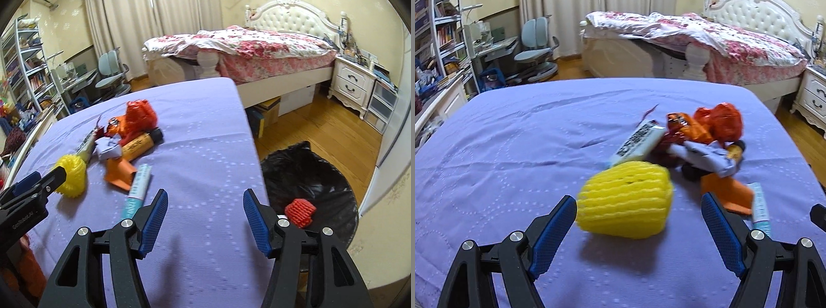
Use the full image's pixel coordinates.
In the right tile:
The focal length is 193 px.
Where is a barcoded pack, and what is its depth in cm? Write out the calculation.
Position in the image: (638, 141)
Edge pixels: (627, 139), (647, 156)
Apparent size = sqrt((647 - 627)^2 + (156 - 139)^2) = 26 px
True size ≈ 2.7 cm
Depth = focal length * true size / apparent size = 193 * 2.7 / 26 = 20.0 cm
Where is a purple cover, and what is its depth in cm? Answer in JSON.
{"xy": [510, 155], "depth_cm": 22.6}
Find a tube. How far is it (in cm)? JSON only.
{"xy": [761, 205], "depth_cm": 15.7}
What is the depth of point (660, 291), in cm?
11.6
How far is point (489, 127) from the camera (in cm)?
28.0
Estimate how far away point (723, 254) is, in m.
0.076
